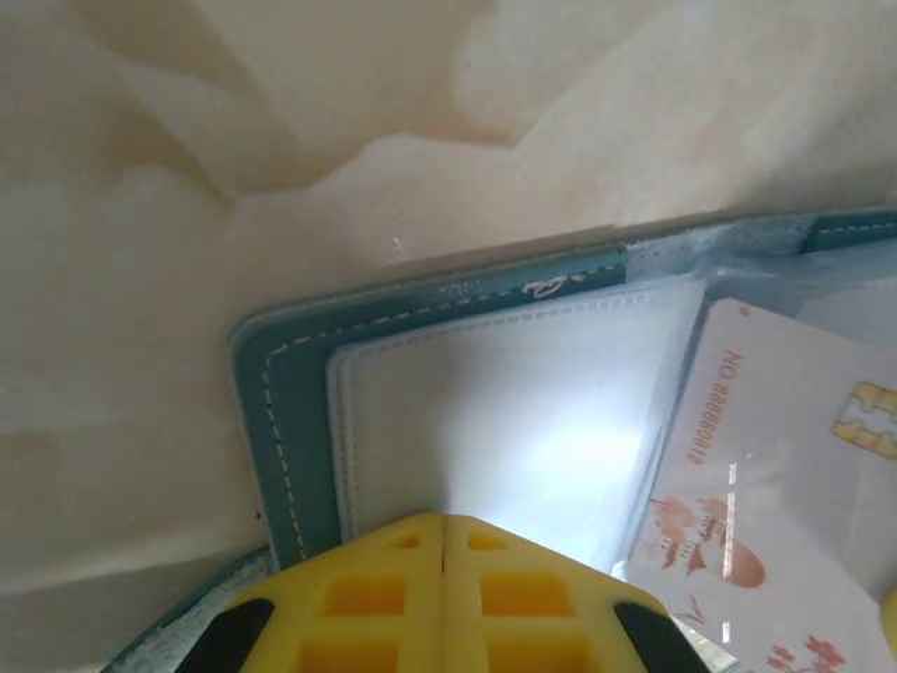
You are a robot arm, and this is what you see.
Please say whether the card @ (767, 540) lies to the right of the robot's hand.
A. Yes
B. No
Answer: A. Yes
